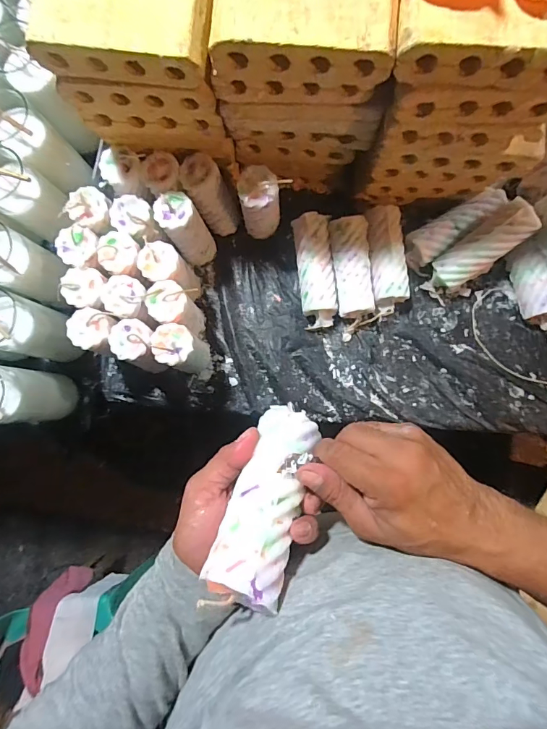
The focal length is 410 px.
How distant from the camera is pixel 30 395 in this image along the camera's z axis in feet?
1.698

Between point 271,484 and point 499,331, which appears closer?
point 271,484

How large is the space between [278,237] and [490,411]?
1.361 feet

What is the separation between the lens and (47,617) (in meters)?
0.945

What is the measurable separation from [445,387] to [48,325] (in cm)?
56.4

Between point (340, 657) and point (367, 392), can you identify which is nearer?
point (340, 657)

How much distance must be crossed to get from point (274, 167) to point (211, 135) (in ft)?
0.424

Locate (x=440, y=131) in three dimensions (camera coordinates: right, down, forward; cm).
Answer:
(17.7, -24.8, 43.5)

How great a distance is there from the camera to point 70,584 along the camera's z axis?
103.0 centimetres

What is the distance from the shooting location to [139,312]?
520 mm

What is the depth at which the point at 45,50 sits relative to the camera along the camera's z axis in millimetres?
383

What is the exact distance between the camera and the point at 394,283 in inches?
23.11

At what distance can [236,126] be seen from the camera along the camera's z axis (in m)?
0.482

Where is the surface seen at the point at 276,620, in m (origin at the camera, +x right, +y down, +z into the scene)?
(0.002, 0.161, 0.257)

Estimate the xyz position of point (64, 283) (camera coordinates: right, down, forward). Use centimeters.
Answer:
(-26.4, -10.3, 51.6)

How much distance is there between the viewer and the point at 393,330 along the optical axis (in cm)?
61.9

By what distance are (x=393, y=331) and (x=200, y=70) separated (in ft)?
1.348

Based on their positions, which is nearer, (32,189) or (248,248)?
(32,189)

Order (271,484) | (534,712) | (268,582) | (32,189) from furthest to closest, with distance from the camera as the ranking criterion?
(32,189) → (271,484) → (268,582) → (534,712)

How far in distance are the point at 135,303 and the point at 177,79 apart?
245 millimetres

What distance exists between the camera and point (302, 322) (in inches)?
24.87

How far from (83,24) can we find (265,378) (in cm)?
44.5

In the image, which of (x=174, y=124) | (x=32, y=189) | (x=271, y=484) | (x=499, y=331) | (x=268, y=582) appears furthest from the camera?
(x=499, y=331)
